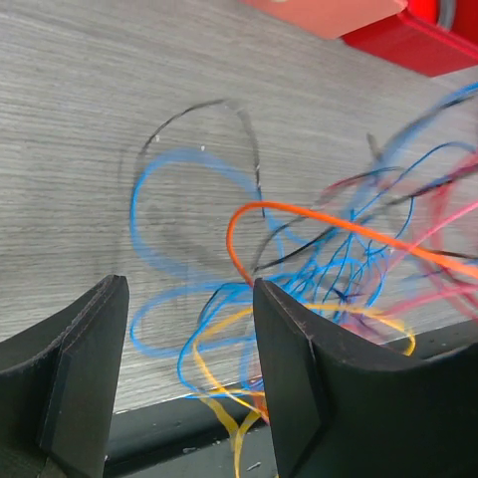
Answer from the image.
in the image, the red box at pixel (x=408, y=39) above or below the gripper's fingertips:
above
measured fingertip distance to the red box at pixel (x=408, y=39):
0.32 m
